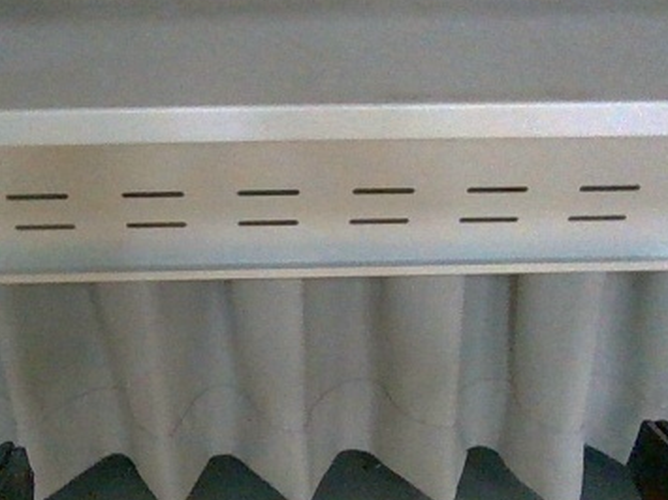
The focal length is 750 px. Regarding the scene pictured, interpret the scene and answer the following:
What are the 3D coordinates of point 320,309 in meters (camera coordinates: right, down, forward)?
(-0.015, 0.060, 0.766)

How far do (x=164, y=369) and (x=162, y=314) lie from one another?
2.47 inches

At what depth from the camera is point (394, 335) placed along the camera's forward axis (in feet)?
2.47

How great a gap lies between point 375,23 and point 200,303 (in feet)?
1.14

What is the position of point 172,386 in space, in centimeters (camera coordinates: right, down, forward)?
(-16.4, 13.9, 74.4)

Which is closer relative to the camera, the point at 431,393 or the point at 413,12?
the point at 413,12

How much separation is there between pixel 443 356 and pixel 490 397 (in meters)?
0.08

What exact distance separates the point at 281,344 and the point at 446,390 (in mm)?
174

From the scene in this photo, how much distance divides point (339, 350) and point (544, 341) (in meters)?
0.20

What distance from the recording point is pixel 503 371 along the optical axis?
31.82 inches

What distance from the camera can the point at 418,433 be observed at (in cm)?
75.2

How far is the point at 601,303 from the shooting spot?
771 mm

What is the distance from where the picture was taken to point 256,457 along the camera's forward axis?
71.8 cm

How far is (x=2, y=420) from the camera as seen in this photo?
706 millimetres

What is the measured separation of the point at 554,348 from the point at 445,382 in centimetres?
10.9

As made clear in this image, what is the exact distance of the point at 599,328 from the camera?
78.0 cm

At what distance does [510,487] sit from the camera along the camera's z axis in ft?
2.64

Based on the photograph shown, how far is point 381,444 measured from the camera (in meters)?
0.74

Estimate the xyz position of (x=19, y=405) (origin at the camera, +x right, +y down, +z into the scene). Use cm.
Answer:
(-31.4, 15.5, 71.3)
